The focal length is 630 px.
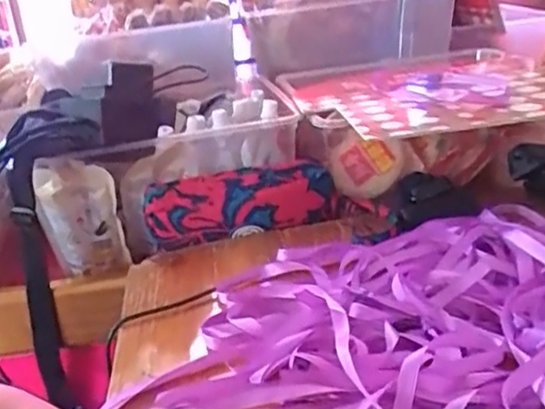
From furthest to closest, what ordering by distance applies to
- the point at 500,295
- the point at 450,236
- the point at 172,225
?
the point at 172,225, the point at 450,236, the point at 500,295

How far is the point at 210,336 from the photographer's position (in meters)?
0.437

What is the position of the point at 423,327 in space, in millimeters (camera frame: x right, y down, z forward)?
(96, 78, 396)

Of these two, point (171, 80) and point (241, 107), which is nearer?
point (241, 107)

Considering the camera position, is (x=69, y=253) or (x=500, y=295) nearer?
(x=500, y=295)

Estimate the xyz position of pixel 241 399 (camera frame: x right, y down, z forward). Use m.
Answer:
(-0.018, 0.115, 0.370)

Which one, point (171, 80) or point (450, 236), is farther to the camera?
point (171, 80)

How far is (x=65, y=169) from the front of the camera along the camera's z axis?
2.077ft

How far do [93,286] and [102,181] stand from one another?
0.105 m

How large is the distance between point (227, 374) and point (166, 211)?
227 mm

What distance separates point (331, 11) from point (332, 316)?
71.4 centimetres

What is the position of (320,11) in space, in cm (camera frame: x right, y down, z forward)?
(8.0, -32.2, 106.3)

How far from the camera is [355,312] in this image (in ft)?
1.332

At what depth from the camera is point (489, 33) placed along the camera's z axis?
3.939 ft

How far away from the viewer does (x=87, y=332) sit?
0.651 metres

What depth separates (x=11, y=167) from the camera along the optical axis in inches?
23.91

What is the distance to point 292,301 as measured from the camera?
44.1 cm

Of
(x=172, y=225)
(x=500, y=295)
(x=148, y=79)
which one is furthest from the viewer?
(x=148, y=79)

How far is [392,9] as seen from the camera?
0.908 metres

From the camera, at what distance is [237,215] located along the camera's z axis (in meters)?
0.603

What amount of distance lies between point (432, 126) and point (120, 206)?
329mm

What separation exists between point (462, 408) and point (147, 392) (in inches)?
7.68

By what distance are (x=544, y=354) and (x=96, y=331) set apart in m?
0.461
